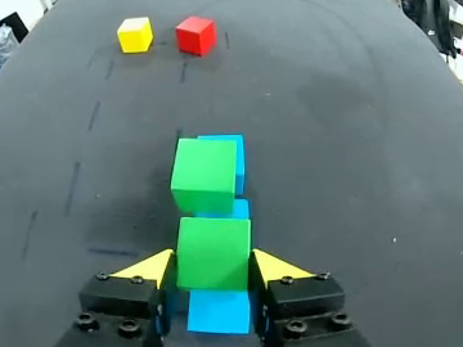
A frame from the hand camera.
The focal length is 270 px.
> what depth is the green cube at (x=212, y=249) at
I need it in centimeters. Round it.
About 10 cm.
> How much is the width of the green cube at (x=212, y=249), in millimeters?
About 30 mm.
